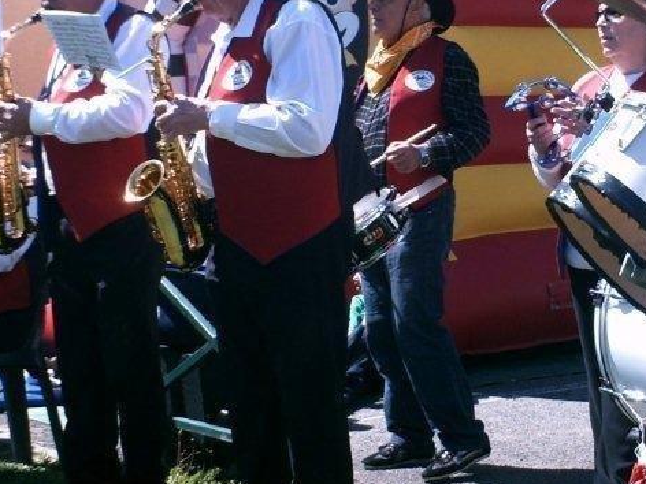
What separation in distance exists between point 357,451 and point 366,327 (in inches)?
22.4

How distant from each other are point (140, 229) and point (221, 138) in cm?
86

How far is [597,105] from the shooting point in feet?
14.4

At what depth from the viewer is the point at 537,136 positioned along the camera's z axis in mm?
4840

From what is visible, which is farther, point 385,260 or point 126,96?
point 385,260

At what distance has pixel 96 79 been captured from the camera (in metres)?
5.46

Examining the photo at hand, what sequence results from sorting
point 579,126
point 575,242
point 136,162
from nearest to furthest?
1. point 575,242
2. point 579,126
3. point 136,162

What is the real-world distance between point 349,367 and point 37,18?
2468 mm

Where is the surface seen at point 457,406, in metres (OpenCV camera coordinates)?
(0.52, 0.64, 6.22)

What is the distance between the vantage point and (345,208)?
478 cm

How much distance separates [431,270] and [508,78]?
2351mm

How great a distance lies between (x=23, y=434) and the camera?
6.86m

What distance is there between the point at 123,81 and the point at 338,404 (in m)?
1.30

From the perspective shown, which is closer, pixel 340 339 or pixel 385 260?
pixel 340 339

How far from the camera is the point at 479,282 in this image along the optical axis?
8239 mm

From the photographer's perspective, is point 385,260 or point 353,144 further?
point 385,260

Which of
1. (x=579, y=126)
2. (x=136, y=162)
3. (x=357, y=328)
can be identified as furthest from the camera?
(x=357, y=328)

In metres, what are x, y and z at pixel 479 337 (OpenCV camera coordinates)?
(0.81, 0.49, 8.32)

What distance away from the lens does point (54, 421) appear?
6.79 metres

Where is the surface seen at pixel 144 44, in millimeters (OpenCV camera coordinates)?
(-592, -657, 5358)

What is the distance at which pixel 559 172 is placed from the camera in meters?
4.88

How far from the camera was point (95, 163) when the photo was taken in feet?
17.5

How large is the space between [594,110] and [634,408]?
32.5 inches
